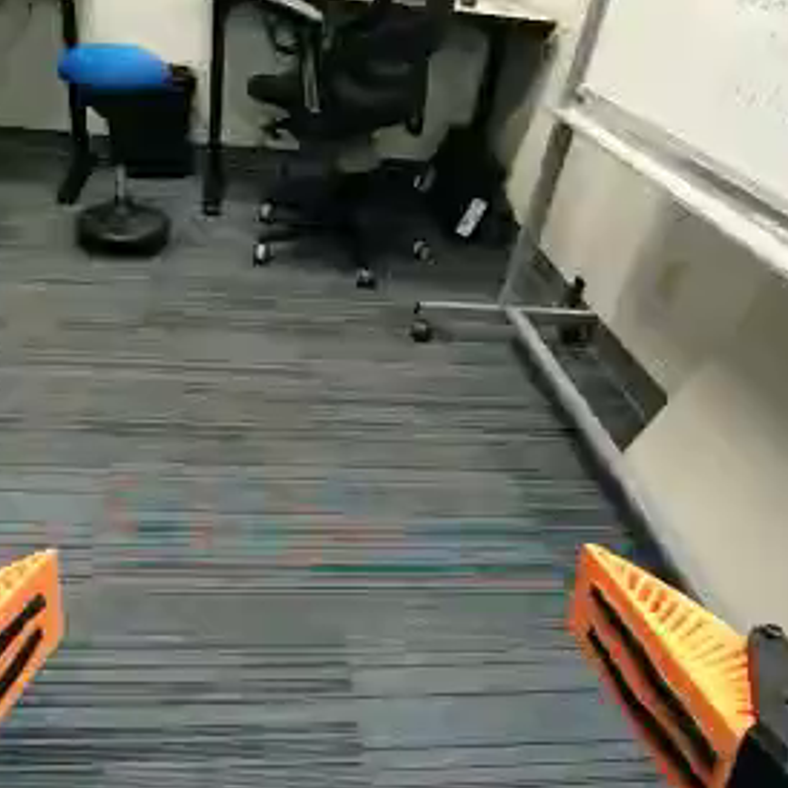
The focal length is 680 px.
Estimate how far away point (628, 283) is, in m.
1.906
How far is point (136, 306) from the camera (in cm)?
201.4
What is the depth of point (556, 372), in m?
1.727
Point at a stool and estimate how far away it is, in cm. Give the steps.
Position in the image: (125, 81)
Edges: (127, 47), (127, 254)
Apparent size = 254 - 47 = 207 px
Actual size ≈ 60.1 cm
Distance from the camera = focal length * actual size / apparent size = 680 * 60.1 / 207 = 197.4 cm
